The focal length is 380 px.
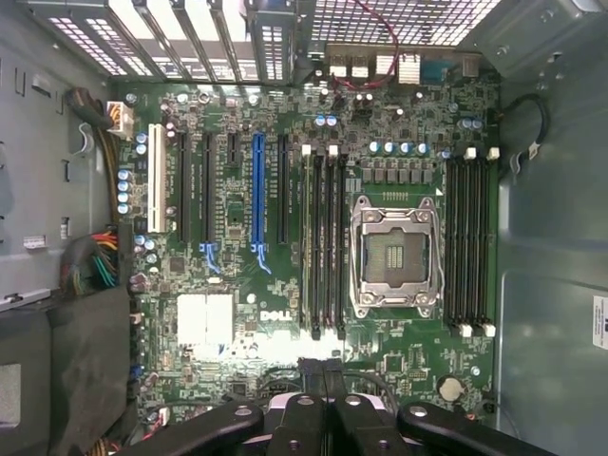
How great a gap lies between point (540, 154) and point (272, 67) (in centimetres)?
21.2

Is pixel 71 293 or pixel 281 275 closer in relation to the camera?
pixel 71 293

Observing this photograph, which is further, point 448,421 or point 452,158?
point 452,158

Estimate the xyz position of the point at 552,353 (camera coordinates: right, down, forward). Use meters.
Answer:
(0.176, 0.086, 0.261)

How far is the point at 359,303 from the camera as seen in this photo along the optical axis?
31.9cm

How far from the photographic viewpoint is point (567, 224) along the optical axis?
250mm

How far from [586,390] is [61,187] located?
1.183 feet

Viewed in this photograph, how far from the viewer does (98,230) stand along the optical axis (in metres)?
0.290

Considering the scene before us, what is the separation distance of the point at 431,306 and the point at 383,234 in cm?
7.7

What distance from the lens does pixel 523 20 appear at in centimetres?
22.4

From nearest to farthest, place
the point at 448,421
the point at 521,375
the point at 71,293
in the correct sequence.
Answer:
the point at 448,421 → the point at 71,293 → the point at 521,375

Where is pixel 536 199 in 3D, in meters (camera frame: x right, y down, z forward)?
(0.178, -0.025, 0.283)

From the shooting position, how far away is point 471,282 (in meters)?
0.324

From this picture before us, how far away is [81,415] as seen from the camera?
0.223 m

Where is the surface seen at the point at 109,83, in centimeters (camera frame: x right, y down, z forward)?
(-15.8, -12.2, 30.3)

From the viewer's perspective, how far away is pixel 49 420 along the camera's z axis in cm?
19.9

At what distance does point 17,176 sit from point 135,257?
4.63 inches

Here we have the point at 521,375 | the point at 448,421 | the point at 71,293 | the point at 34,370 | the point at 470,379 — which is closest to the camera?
the point at 448,421

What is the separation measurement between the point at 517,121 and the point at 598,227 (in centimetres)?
11.7

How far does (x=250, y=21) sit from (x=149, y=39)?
74 mm

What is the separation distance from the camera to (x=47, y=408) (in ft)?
0.641

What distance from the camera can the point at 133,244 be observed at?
30.6 cm
